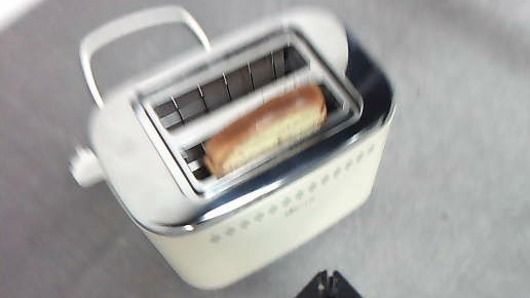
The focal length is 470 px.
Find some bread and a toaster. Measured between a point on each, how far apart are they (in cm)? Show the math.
Bread: pixel (292, 115), depth ≈ 36.4 cm
Toaster: pixel (216, 227), depth ≈ 37.1 cm
Offset across the image ≈ 10.7 cm
Depth offset = 37.1 - 36.4 = 0.7 cm
Straight-line distance = √(offset across the image² + depth offset²) = √(10.7² + 0.7²) = 10.7 cm
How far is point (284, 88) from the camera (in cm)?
41.0
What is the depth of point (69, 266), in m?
0.513
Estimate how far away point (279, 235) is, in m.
0.459
